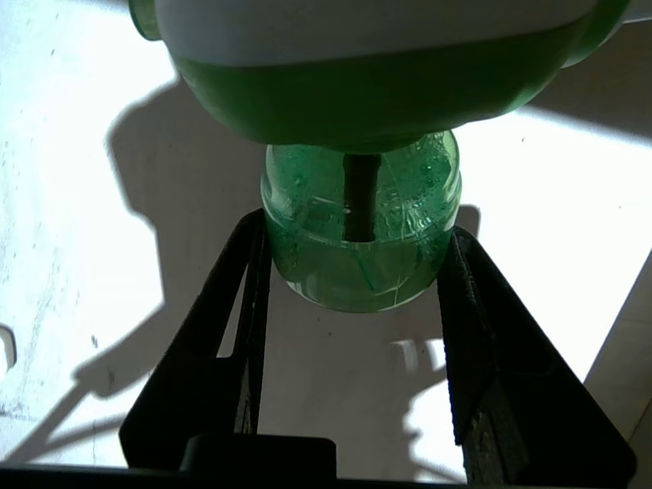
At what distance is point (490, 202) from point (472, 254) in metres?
0.060

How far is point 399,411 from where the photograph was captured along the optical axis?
19.1 centimetres

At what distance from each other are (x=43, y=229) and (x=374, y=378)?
0.136 m

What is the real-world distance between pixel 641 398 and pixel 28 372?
1.443 meters

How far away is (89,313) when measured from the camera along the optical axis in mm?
158

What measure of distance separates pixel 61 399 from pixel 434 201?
6.37 inches

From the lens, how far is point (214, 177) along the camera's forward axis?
147mm

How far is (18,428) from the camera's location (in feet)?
0.565

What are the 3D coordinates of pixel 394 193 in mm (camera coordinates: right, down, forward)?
(15, -12, 100)

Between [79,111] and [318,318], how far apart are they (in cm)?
10.8

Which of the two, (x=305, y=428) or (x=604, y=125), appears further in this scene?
(x=305, y=428)

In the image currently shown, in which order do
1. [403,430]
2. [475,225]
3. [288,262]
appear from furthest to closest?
[403,430], [475,225], [288,262]

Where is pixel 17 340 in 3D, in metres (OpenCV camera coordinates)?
(-0.115, 0.036, 0.159)

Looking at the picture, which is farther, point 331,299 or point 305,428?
point 305,428

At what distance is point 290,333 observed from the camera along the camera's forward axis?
0.563 ft

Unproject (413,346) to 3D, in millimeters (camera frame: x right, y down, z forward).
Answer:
(35, 41, 180)

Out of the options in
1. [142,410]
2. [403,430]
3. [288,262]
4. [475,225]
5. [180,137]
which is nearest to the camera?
[142,410]

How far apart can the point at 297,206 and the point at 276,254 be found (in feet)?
0.066

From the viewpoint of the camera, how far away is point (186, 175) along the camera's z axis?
0.478 ft

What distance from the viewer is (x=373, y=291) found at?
0.114 m

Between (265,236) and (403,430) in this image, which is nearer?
(265,236)

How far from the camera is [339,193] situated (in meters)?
0.098

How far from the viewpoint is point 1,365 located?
0.506 ft
